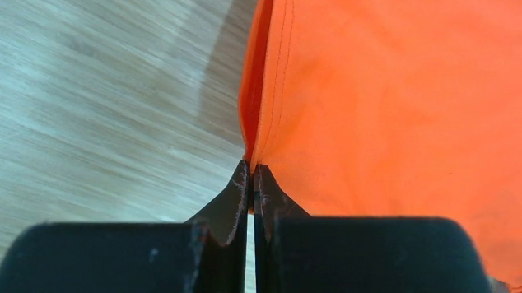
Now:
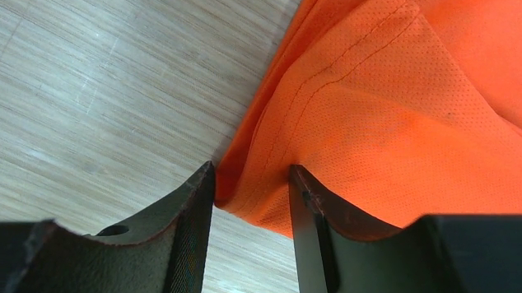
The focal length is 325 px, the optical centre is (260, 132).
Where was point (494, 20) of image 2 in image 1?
out of view
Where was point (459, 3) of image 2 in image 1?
out of view
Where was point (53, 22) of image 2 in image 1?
out of view
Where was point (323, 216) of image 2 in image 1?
on the gripper
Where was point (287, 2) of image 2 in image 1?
out of view
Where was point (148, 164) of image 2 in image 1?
out of view
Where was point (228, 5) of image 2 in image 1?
out of view
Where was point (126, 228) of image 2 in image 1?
on the gripper
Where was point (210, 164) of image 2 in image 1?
on the gripper
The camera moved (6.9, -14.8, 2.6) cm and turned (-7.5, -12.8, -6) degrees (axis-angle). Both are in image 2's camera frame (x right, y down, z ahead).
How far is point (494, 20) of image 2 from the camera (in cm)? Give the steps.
Same point in image 1: out of view, so can't triangulate
Depth by eye ~ 14.0 cm
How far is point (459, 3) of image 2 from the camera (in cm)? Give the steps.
Same point in image 1: out of view, so can't triangulate
Depth by eye ~ 13.6 cm
